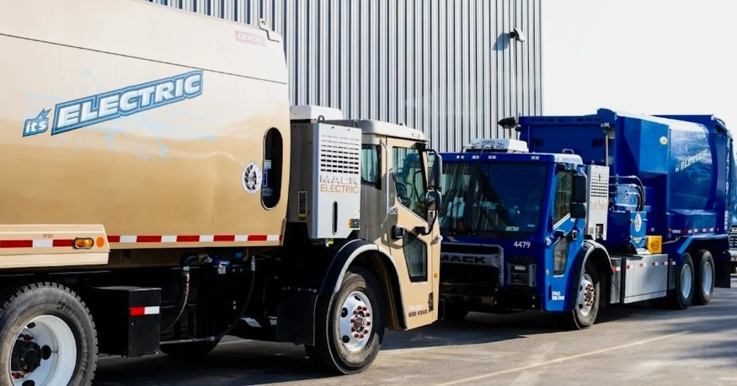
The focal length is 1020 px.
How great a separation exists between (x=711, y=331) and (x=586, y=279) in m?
1.79

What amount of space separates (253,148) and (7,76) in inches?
96.6

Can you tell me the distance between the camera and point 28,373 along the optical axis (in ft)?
24.6

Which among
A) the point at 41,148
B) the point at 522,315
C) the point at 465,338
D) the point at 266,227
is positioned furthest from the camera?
the point at 522,315

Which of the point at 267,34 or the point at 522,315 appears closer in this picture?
the point at 267,34

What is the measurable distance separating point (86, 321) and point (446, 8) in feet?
50.4

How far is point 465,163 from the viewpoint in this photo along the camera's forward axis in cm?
1356

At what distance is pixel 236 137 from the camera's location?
8.83 meters

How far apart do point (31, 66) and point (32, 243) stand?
4.14 feet

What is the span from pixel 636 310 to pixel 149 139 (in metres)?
10.8

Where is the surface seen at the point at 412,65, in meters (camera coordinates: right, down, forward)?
(0.89, -2.57, 20.53)

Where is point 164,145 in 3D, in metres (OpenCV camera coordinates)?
(-1.64, -0.38, 8.20)

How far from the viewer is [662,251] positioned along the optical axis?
16641mm

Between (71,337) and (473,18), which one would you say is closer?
(71,337)

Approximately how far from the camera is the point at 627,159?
51.6 feet

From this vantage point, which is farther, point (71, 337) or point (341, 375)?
point (341, 375)

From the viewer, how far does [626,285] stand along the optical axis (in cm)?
1489

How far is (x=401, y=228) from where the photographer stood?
33.9ft

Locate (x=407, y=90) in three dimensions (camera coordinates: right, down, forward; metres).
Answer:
(0.78, -2.06, 20.33)

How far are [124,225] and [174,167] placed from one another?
659 mm

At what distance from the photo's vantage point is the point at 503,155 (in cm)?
1336

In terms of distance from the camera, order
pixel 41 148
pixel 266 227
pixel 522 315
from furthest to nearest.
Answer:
pixel 522 315
pixel 266 227
pixel 41 148

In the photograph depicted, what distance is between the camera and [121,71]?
793cm
